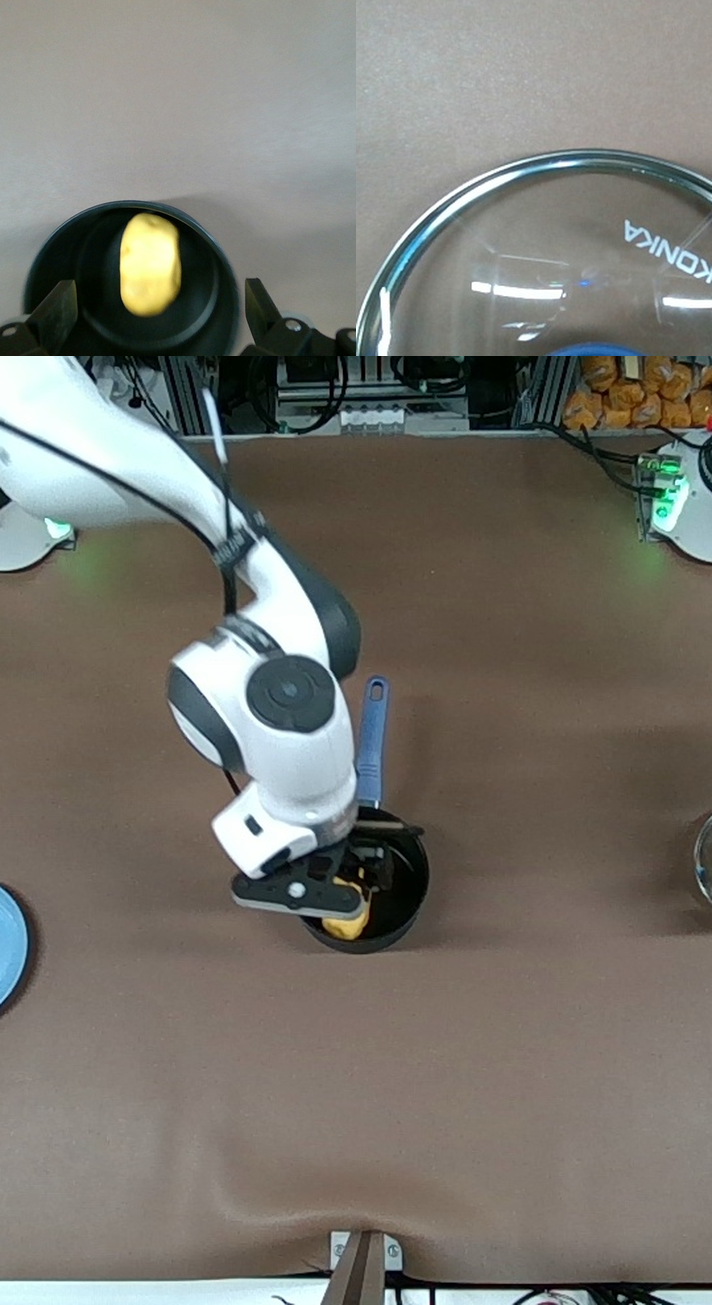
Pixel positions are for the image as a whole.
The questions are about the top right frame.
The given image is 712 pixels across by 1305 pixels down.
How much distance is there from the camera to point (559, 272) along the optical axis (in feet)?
0.628

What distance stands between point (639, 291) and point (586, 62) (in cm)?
8.8

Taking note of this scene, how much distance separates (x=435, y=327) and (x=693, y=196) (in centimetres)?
11.1

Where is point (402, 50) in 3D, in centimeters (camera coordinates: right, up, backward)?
(-4.7, 4.6, -19.9)

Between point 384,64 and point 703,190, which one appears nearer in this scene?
point 703,190

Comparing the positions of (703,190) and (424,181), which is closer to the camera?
(703,190)

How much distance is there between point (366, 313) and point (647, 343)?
10.7 centimetres

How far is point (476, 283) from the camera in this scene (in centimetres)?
19.7

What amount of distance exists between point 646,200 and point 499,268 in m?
0.061

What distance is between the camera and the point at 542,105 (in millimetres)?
192

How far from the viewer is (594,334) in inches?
7.56

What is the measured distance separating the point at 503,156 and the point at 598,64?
4.9 cm

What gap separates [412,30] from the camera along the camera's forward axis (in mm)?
199

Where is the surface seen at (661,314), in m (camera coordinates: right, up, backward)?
(0.049, -0.053, -0.186)

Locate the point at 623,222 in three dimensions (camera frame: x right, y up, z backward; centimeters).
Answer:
(3.3, -1.7, -18.5)

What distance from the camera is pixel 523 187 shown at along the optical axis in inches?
7.50

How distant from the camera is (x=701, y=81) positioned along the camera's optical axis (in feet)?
0.600

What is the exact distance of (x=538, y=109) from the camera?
0.193 meters

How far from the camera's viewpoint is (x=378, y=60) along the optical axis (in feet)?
0.660
